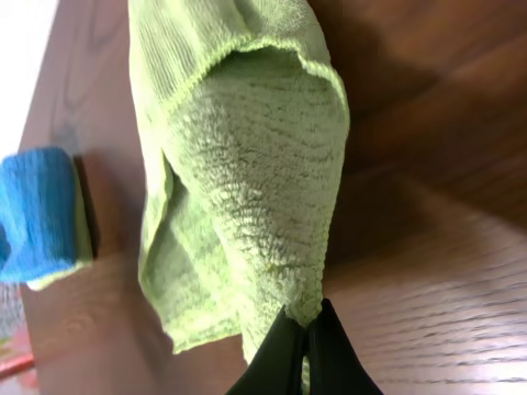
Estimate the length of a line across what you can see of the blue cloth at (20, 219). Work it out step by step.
Actual span ≈ 14.1 cm
Edges: (19, 154), (21, 281)
Apparent span = √((21 − 19)² + (281 − 154)²) = 127 px
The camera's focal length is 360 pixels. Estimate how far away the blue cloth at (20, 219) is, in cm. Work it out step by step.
Distance = focal length × actual span / apparent span = 360 × 14.1 / 127 = 40.0 cm
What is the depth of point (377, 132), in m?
0.143
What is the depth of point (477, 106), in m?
0.117
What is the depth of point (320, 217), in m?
0.101
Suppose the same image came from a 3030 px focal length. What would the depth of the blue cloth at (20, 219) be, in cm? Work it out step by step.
Distance = focal length × actual span / apparent span = 3030 × 14.1 / 127 = 336.4 cm
